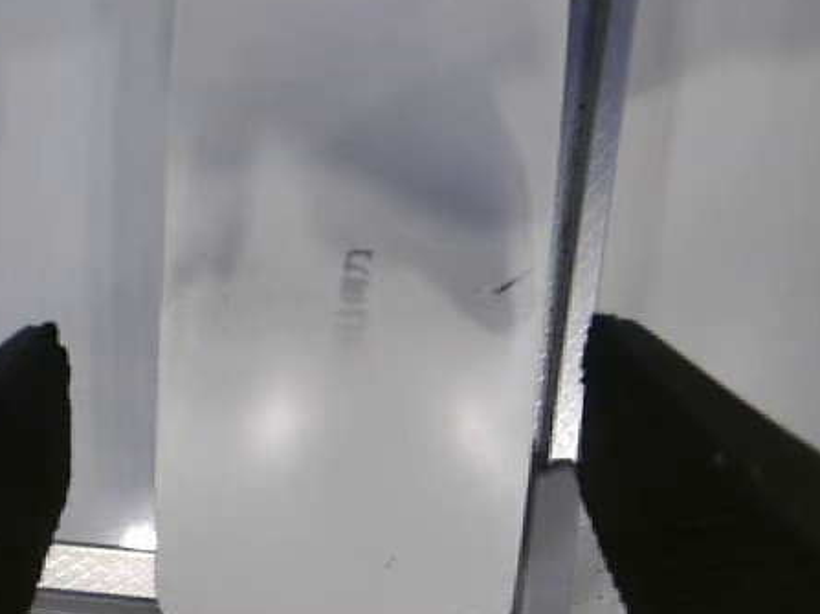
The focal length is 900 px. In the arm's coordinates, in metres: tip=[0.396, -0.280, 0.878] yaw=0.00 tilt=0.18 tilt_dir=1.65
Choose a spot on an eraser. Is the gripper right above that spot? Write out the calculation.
Eraser: pixel (364, 206)
Where the gripper would land: (319, 314)
Gap right in the image ≈ 0.008 m
Gap up in the image ≈ 0.017 m
Image right, in the arm's axes = (cos(yaw), sin(yaw)) = (cos(0.00), sin(0.00)) = (1.000, 0.000)
Image up, in the arm's axes = (-sin(yaw), cos(yaw)) = (0.000, 1.000)
Move = gap right · image right + gap up · image up = 0.008 · (1.000, 0.000) + 0.017 · (0.000, 1.000) = (0.008, 0.017) m
Target = tip + move = (0.396, -0.280) + (0.008, 0.017) = (0.404, -0.263) m
Distance to move = √(0.008² + 0.017²) = 0.019 m
Lined up (within 0.02 m)? 0.019 < 0.02, so yes
